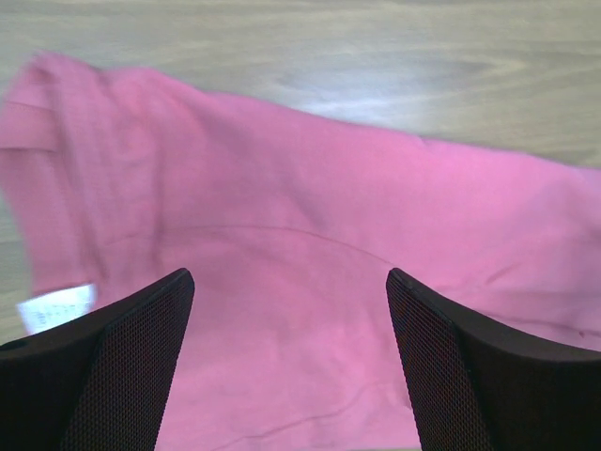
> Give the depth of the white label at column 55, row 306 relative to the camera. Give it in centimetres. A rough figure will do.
Roughly 20 centimetres.
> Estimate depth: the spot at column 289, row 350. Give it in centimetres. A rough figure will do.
Approximately 25 centimetres.
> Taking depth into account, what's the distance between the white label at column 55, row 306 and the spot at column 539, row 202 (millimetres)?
It comes to 348 millimetres.
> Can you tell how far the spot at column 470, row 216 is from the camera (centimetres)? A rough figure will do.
Its depth is about 28 centimetres.
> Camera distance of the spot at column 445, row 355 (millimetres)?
Roughly 90 millimetres from the viewpoint.
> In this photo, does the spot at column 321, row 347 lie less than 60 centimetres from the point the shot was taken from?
yes
